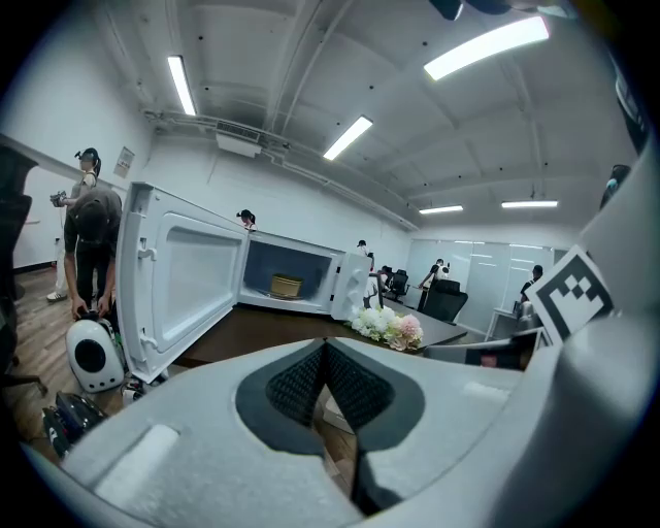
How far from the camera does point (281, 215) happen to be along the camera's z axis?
364.3 cm

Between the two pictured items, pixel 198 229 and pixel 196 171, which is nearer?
pixel 198 229

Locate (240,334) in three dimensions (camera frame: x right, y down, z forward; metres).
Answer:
(-0.208, 0.171, 0.320)

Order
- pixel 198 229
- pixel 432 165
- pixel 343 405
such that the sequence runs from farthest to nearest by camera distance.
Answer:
pixel 432 165 → pixel 198 229 → pixel 343 405

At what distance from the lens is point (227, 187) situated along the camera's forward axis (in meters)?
3.041

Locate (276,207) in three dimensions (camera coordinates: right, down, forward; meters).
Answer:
(-1.265, -1.333, 3.579)

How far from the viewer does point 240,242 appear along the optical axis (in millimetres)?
403

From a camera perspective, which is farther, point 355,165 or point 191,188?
point 355,165

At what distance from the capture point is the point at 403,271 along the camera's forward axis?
17.102 ft

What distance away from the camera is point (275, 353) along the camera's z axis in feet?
0.271

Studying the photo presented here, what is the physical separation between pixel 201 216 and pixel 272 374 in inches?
10.30

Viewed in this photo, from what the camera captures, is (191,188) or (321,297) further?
(191,188)

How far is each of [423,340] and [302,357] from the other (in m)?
0.612

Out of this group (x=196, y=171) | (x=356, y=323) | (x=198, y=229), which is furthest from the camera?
(x=196, y=171)

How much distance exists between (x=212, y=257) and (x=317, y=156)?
3.918 metres

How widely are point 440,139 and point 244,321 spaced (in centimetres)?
416.4

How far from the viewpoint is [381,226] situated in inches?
195.05

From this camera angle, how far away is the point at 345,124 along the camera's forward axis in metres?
2.621

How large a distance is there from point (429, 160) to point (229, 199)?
4.849 meters

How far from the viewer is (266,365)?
68mm

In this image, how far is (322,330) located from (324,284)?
0.566 feet

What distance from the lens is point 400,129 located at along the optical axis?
2.425 meters

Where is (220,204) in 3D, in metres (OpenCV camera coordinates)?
(-2.484, -1.322, 3.027)
